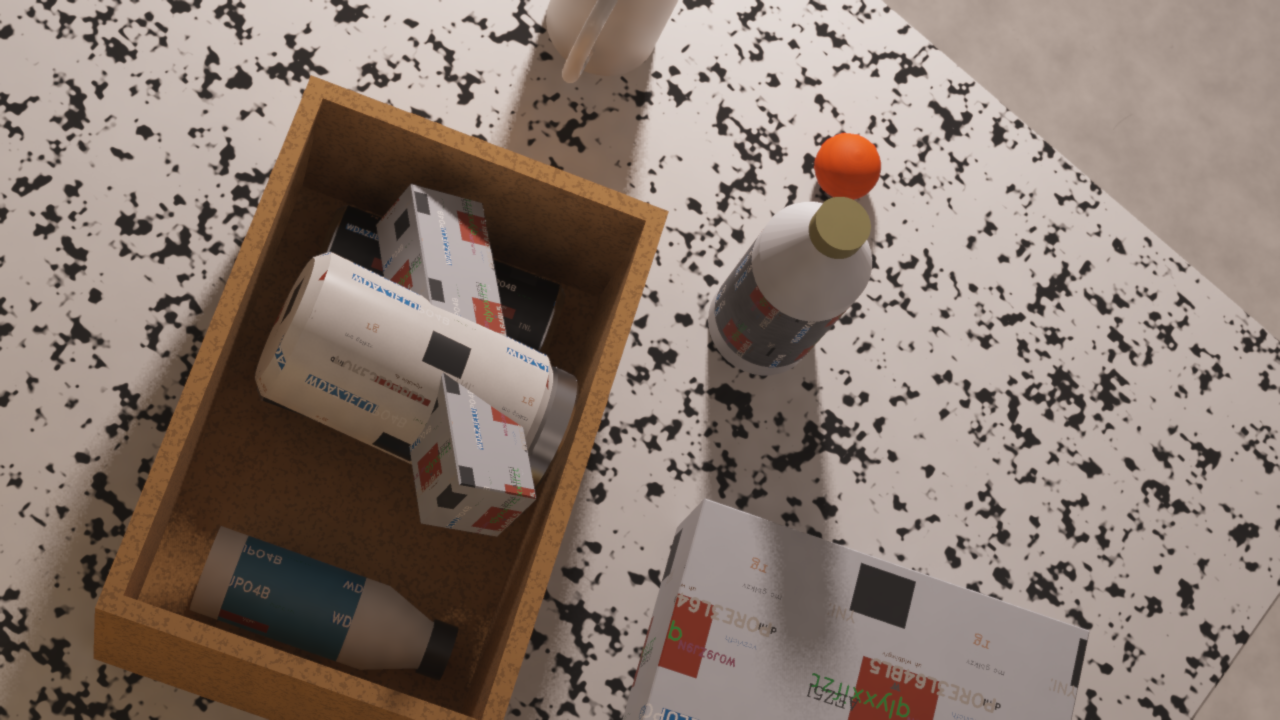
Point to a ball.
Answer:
(847, 166)

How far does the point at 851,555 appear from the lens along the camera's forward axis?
1.231 meters

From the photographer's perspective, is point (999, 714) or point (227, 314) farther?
point (999, 714)

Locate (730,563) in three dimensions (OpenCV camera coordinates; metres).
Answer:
(0.048, 0.108, 1.213)

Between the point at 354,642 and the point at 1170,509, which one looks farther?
the point at 1170,509

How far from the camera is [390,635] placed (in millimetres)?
1177

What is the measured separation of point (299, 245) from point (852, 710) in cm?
39.9

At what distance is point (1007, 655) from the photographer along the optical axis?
1.233 meters

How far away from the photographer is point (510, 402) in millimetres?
1137

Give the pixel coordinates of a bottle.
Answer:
[792, 285]

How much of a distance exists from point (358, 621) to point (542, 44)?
0.382 m

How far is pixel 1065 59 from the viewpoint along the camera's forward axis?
241.9cm

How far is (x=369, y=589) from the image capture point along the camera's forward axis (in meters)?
1.183

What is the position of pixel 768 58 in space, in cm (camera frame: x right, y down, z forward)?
(7.8, -18.4, 139.1)

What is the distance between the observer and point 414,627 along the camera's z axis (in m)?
1.185

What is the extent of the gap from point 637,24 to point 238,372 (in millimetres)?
299

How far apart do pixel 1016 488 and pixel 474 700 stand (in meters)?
0.362

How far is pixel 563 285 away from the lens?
4.292ft

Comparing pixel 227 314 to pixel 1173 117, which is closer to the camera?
pixel 227 314
